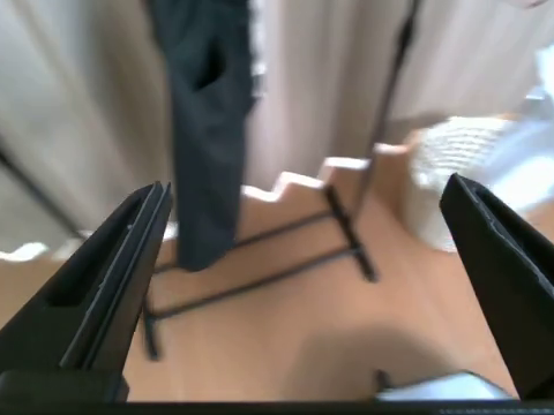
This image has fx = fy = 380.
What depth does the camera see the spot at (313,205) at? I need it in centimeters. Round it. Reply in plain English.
The distance from the camera to the spot at (313,205) is 144 cm.
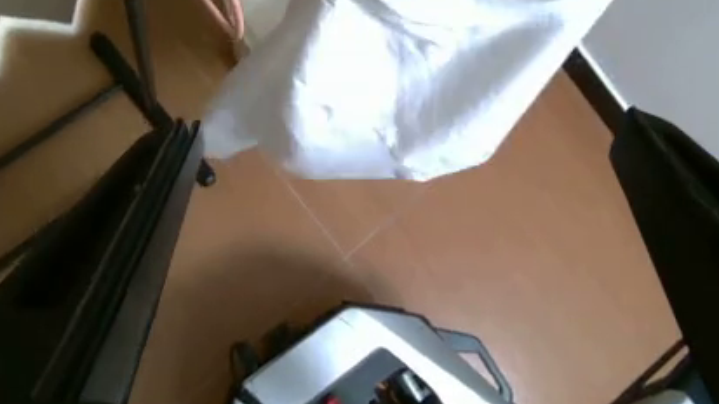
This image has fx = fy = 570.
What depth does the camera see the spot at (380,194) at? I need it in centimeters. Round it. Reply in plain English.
The distance from the camera to the spot at (380,194) is 136 cm.
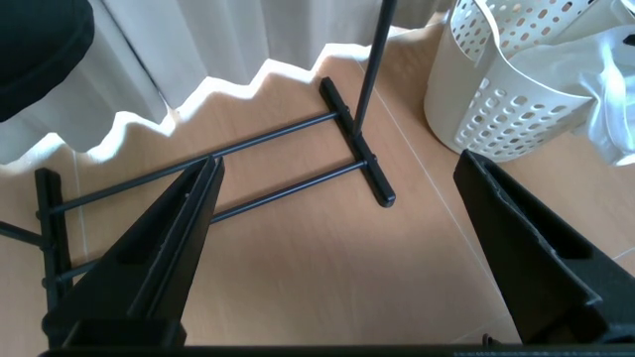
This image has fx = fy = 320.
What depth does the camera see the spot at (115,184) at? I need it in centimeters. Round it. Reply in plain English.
The distance from the camera to the spot at (115,184) is 78 cm.
